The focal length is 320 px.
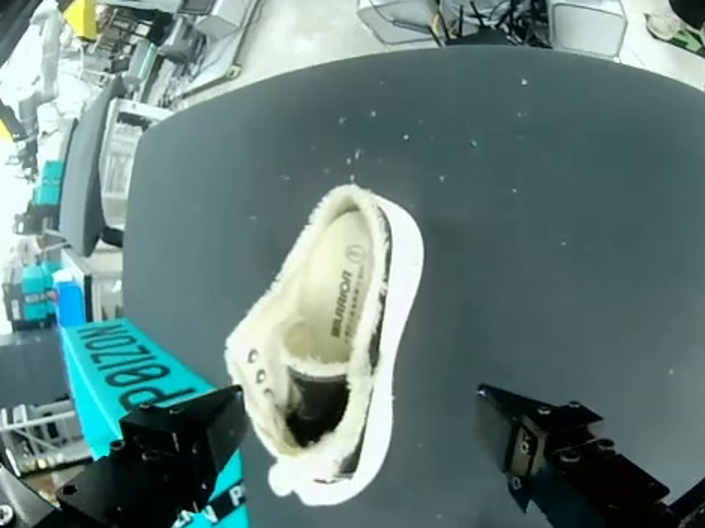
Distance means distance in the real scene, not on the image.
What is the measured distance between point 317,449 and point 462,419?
0.359 ft

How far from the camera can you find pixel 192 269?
0.378 meters

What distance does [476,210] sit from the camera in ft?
0.668

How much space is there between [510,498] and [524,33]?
3.536 ft

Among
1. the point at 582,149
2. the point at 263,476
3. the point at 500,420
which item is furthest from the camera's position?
the point at 263,476

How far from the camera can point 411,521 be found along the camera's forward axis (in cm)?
22.3

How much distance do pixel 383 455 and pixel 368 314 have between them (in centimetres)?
15.3

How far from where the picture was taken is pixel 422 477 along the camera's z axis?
22.1 cm

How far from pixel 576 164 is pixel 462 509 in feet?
0.936

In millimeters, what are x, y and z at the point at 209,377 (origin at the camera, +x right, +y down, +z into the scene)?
(-188, 146, 366)

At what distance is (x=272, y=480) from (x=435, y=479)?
13.5cm

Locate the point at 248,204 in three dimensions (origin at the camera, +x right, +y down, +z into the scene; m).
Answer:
(-0.109, -0.063, 0.318)

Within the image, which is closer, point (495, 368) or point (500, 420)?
point (500, 420)

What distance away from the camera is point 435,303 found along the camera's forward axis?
219 mm

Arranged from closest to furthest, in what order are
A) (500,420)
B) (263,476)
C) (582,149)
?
(500,420) → (582,149) → (263,476)

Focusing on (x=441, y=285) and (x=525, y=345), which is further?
(x=441, y=285)

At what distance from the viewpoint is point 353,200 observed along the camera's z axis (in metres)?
0.203

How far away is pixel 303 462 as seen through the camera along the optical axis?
18.1 cm

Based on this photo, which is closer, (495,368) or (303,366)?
(303,366)

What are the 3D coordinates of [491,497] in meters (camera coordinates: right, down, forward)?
(0.113, 0.189, 0.188)

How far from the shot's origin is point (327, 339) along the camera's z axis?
0.782 feet

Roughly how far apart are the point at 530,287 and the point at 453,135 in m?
0.119

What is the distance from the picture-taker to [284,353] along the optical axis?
18.0 cm
